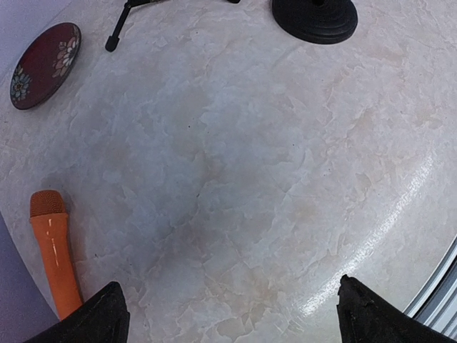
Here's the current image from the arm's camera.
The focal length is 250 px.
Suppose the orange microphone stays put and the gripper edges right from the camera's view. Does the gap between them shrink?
no
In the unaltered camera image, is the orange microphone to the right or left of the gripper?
left
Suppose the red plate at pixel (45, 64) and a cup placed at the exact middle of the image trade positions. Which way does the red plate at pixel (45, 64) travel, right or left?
right
